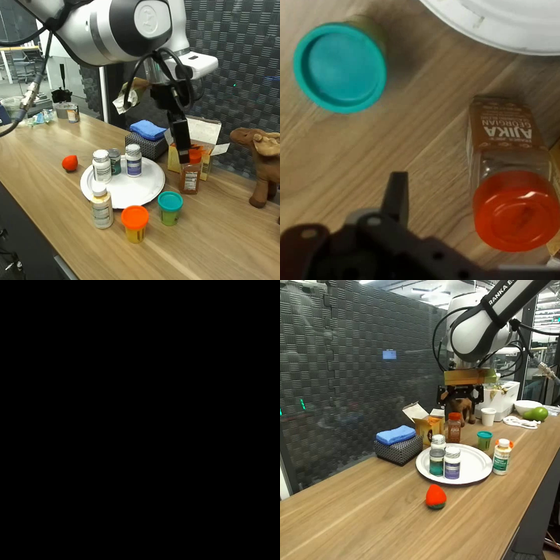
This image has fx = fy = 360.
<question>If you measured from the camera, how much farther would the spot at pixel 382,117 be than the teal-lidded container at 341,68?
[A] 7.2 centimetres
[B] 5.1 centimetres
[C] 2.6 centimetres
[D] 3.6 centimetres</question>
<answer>[A]</answer>
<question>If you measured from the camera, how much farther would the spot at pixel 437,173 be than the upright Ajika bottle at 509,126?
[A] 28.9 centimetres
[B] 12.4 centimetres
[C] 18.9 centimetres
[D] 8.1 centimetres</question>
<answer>[D]</answer>
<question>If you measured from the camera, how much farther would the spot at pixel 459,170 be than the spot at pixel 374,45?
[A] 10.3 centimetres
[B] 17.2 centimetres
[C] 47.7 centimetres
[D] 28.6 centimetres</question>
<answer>[A]</answer>
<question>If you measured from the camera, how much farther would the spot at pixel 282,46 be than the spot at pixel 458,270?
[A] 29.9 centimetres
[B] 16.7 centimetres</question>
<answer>[B]</answer>
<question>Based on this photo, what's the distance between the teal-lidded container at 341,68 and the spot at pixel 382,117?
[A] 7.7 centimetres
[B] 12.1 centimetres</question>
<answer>[A]</answer>
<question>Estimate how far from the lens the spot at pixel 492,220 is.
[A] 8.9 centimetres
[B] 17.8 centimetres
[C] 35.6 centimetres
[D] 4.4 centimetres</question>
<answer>[B]</answer>
